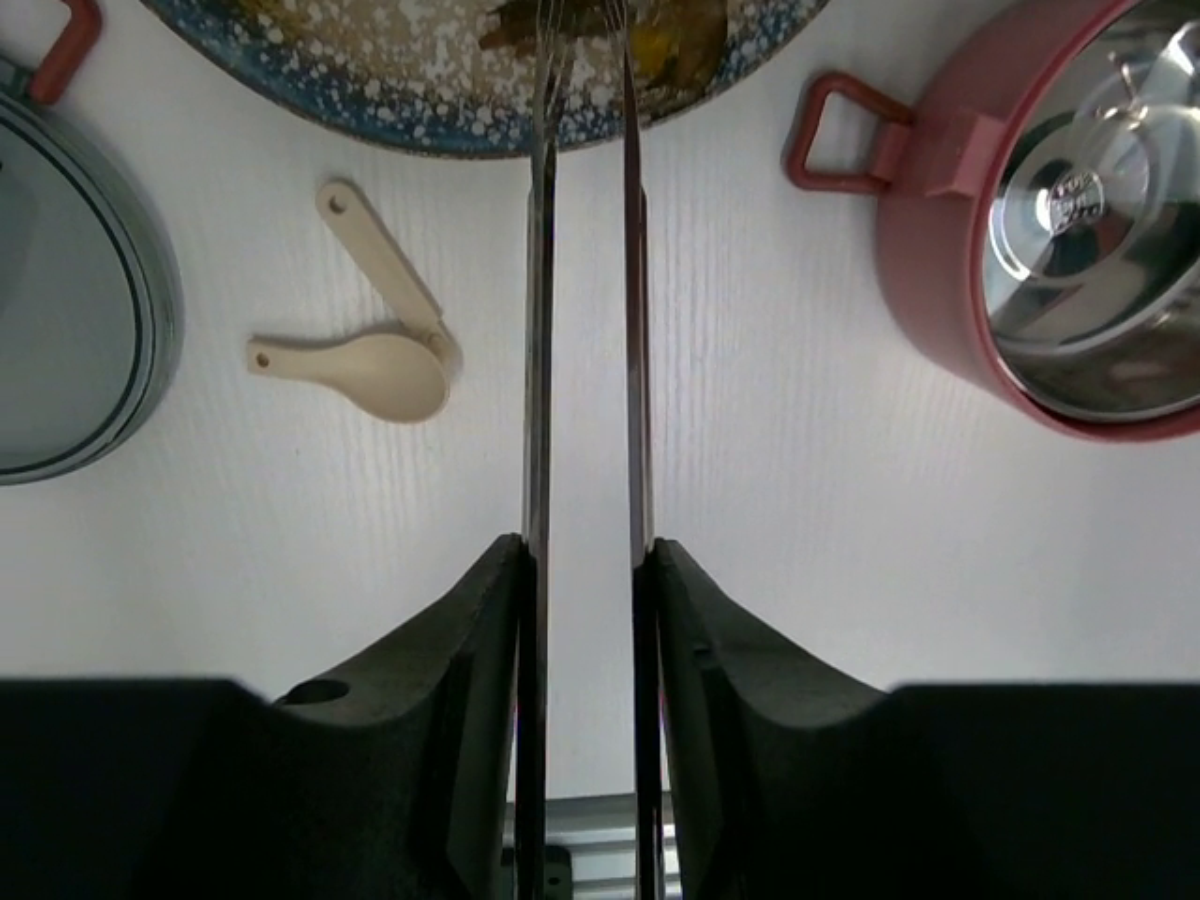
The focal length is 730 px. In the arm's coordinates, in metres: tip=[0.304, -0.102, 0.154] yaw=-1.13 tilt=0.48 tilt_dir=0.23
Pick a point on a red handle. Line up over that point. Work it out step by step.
Red handle: at (835, 83)
Where the gripper would land: (558, 364)
Error right in the picture ≈ 0.094 m
Error up in the picture ≈ 0.099 m
Picture right, in the arm's axes = (cos(yaw), sin(yaw)) = (cos(-1.13), sin(-1.13)) = (0.427, -0.904)
Picture up, in the arm's axes = (-sin(yaw), cos(yaw)) = (0.904, 0.427)
Move = error right * picture right + error up * picture up = 0.094 * (0.427, -0.904) + 0.099 * (0.904, 0.427) = (0.130, -0.043) m
Target = tip + move = (0.304, -0.102) + (0.130, -0.043) = (0.434, -0.145) m
Distance to move = sqrt(0.130^2 + (-0.043)^2) = 0.137 m
Lined up before the move (within 0.02 m)? 0.137 >= 0.02, so no
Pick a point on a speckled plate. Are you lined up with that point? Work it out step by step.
Speckled plate: at (394, 74)
Where the gripper would land: (558, 364)
Error right in the picture ≈ -0.051 m
Error up in the picture ≈ 0.098 m
Picture right, in the arm's axes = (cos(yaw), sin(yaw)) = (cos(-1.13), sin(-1.13)) = (0.427, -0.904)
Picture up, in the arm's axes = (-sin(yaw), cos(yaw)) = (0.904, 0.427)
Move = error right * picture right + error up * picture up = -0.051 * (0.427, -0.904) + 0.098 * (0.904, 0.427) = (0.067, 0.088) m
Target = tip + move = (0.304, -0.102) + (0.067, 0.088) = (0.371, -0.014) m
Distance to move = sqrt(0.067^2 + 0.088^2) = 0.111 m
Lined up (within 0.02 m)? 0.111 >= 0.02, so no
